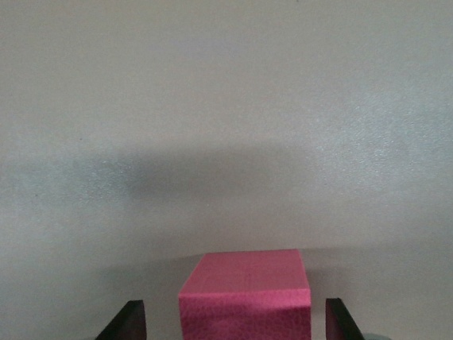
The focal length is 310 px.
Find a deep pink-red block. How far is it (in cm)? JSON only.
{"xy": [244, 301], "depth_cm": 13.5}
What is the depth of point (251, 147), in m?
0.190
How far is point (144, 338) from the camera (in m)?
0.148
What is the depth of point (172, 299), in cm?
20.2
